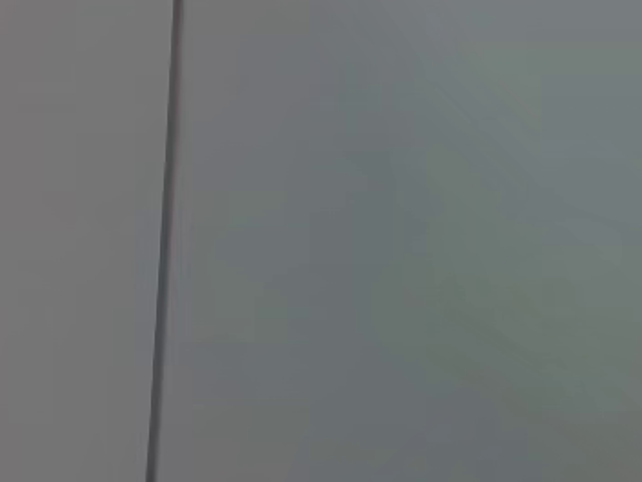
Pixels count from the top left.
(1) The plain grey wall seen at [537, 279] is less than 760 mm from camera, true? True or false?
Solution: True.
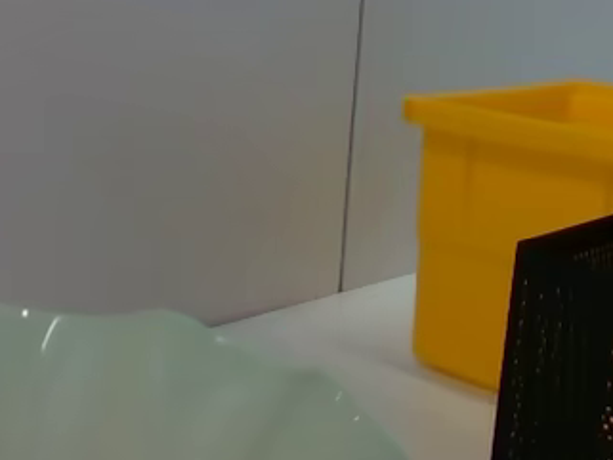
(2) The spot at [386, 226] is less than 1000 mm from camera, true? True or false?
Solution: True.
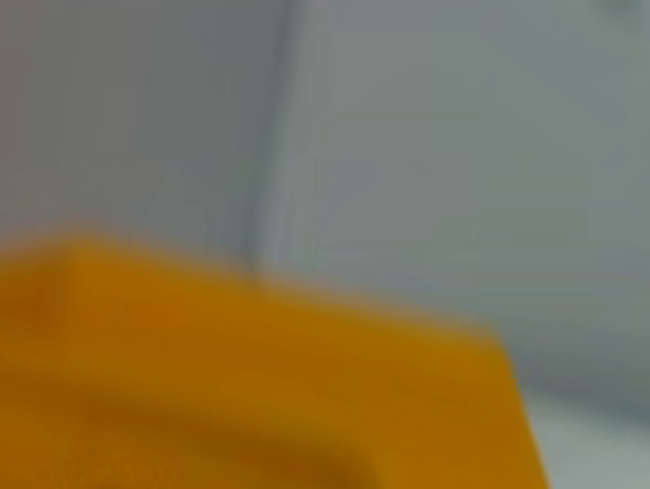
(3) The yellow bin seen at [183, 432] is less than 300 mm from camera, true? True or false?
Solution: False.
